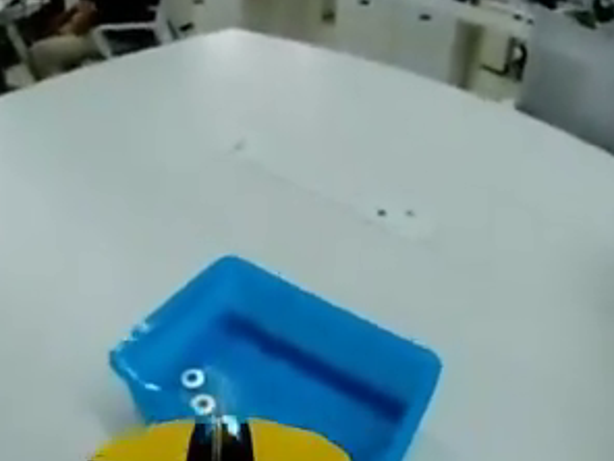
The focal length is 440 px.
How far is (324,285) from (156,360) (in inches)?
6.27

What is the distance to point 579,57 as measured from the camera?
3.888 feet

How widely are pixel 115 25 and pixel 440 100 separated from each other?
1572 millimetres

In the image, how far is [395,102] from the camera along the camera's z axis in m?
0.755

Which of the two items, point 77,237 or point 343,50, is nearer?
point 77,237

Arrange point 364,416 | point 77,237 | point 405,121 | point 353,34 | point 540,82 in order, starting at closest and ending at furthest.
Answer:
point 364,416
point 77,237
point 405,121
point 540,82
point 353,34

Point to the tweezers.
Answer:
(200, 401)

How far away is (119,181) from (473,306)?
0.388 metres

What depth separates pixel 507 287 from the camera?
1.311ft

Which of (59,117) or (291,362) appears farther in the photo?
(59,117)

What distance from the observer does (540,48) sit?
1.241 metres

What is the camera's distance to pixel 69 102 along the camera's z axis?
0.615m

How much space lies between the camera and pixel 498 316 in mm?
367

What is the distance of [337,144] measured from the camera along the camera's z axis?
1.921 ft

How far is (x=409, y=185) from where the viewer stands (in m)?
0.525

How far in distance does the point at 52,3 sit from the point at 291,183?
2.185m

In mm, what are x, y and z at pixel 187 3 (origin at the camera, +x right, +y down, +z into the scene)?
(-893, -1825, 3076)

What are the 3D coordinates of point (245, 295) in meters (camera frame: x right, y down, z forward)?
(-0.043, 0.047, 0.307)
